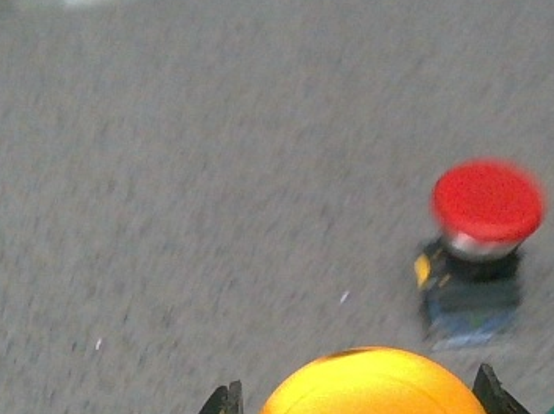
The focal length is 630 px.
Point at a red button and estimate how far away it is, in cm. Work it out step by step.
Position in the image: (487, 199)
Edges: (432, 200), (542, 200)
Apparent size = 542 - 432 = 110 px
True size ≈ 3.7 cm
Distance = focal length · true size / apparent size = 630 · 3.7 / 110 = 21.2 cm
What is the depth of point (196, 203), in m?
0.339
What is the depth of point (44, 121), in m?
0.404
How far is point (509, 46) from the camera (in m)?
0.407
